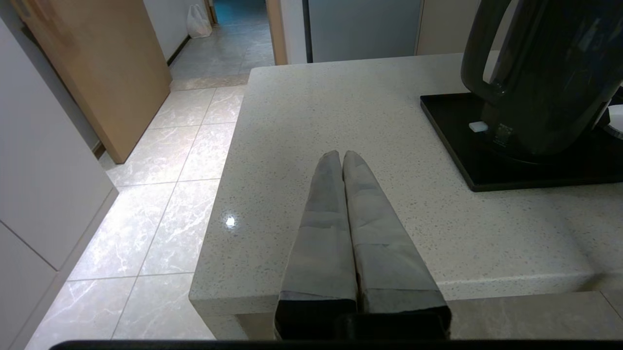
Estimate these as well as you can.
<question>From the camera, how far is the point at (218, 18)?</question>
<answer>4554 mm</answer>
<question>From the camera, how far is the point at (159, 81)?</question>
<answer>2637 mm</answer>
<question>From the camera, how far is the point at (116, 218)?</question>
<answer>1635 mm</answer>
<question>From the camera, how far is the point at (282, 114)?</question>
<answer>612 mm</answer>
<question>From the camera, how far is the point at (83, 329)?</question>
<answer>1215 mm</answer>
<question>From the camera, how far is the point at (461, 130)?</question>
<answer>510 mm</answer>
